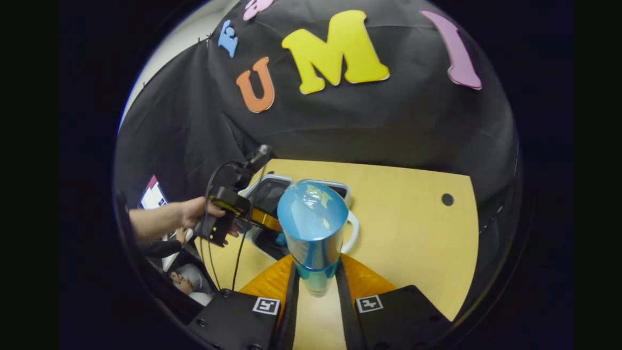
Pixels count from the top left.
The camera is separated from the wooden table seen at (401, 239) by 40.5cm.
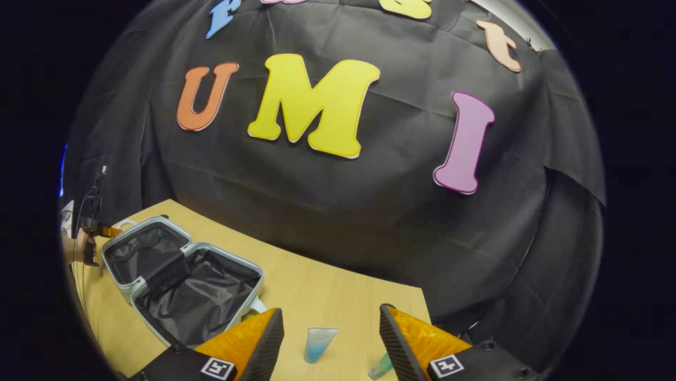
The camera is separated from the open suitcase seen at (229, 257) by 51.0cm.
